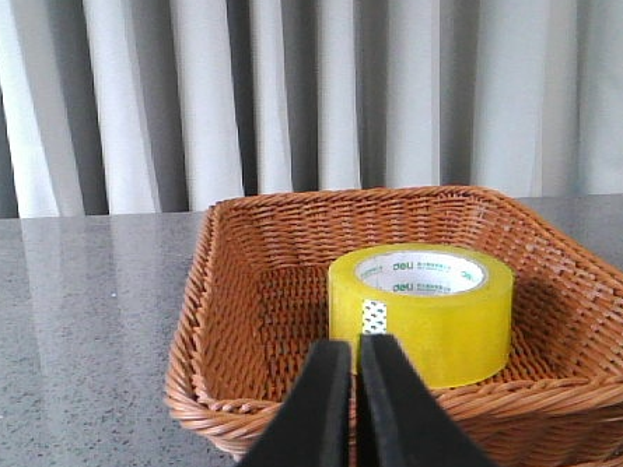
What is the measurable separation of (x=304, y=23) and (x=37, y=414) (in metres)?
0.497

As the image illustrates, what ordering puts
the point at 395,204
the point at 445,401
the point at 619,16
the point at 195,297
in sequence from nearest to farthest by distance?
the point at 445,401, the point at 195,297, the point at 395,204, the point at 619,16

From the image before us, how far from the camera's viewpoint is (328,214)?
56.3cm

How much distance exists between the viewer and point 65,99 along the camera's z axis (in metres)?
0.741

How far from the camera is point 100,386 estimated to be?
41.2 centimetres

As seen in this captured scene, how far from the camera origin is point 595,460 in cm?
30.0

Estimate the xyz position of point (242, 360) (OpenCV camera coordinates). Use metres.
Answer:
(-0.036, 0.068, 0.374)

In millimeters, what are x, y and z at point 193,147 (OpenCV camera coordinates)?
(-127, -94, 755)

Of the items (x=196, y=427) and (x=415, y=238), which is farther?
(x=415, y=238)

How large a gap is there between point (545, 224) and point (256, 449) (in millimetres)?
426

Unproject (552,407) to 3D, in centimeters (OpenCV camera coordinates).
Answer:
(9.0, 6.5, 25.4)

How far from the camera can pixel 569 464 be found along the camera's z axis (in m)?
0.300

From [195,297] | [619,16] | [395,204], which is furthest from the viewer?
[619,16]

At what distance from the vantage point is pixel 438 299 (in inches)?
14.19

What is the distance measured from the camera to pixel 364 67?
0.747 metres

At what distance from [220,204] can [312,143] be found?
0.269 metres

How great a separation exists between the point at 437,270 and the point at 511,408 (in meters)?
0.193

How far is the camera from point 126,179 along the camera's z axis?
0.760 meters

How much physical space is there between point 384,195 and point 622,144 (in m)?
0.343

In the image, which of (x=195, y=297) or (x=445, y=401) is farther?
(x=195, y=297)

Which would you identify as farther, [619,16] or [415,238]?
[619,16]

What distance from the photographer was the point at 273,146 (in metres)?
0.751

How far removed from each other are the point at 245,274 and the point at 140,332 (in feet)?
0.265
